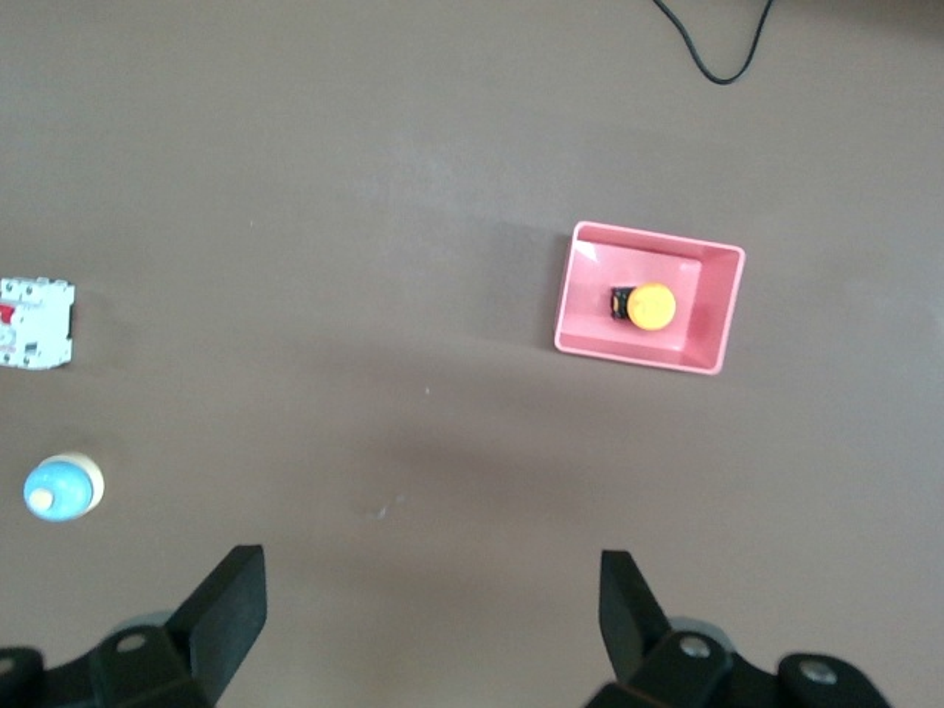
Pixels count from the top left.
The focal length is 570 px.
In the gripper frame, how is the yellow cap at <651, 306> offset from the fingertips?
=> 150 millimeters to the right, then 66 millimeters up, then 289 millimeters forward.
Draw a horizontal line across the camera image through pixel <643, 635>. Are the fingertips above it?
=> Yes.
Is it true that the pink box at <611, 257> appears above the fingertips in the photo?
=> Yes.
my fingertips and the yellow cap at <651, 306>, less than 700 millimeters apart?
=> Yes.
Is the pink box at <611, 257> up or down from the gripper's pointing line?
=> Up.
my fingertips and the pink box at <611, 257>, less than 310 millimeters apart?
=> No.
